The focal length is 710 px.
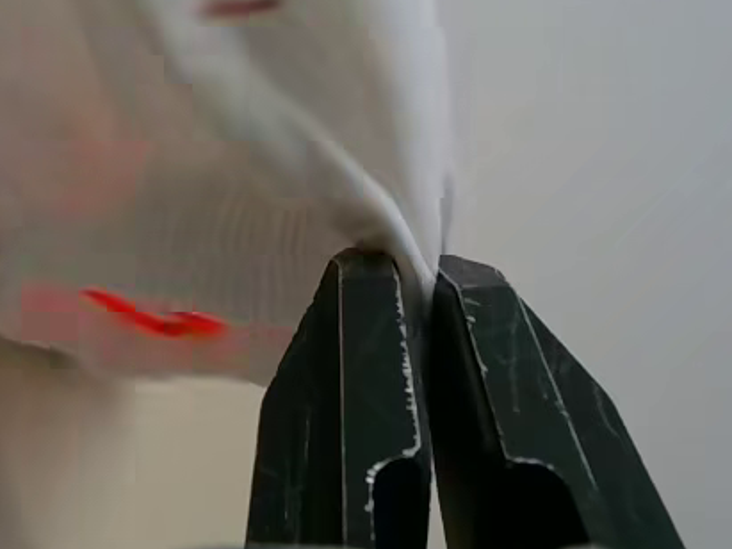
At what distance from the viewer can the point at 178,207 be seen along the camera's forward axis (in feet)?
0.37

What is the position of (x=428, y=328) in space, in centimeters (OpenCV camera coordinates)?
(0.7, 0.6, 8.0)

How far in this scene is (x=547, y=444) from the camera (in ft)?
0.20

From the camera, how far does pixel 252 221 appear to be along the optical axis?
102 mm

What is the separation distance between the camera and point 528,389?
6.6 cm

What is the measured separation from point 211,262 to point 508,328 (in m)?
0.06

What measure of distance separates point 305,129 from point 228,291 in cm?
3.5

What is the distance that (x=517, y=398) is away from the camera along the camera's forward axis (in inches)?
2.58

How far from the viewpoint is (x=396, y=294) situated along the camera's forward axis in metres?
0.08

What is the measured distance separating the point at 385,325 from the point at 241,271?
0.139 ft

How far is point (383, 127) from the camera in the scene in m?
0.09

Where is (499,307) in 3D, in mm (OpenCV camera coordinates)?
(14, 3, 74)

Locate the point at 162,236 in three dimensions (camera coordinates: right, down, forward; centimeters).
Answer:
(-3.5, -0.7, 11.9)

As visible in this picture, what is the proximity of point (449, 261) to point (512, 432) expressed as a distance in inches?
0.98

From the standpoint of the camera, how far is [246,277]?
108 millimetres

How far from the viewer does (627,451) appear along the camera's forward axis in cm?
6.3
